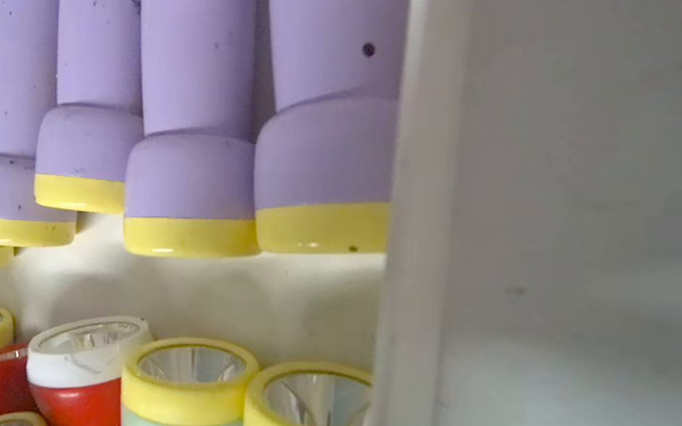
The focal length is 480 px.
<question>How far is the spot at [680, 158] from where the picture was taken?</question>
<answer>131 mm</answer>
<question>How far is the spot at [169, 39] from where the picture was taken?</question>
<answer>137 mm</answer>
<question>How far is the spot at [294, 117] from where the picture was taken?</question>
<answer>120 mm</answer>
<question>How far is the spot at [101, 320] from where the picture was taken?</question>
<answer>169 mm</answer>
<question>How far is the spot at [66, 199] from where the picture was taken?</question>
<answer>147 mm</answer>
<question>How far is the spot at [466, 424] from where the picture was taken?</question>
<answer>146 mm</answer>
